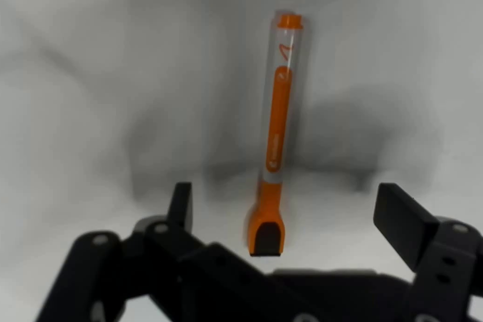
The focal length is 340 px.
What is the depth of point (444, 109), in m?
0.16
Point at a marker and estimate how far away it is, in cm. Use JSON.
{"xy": [266, 224], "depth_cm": 17.5}
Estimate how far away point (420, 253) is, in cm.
12.6
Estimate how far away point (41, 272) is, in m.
0.19
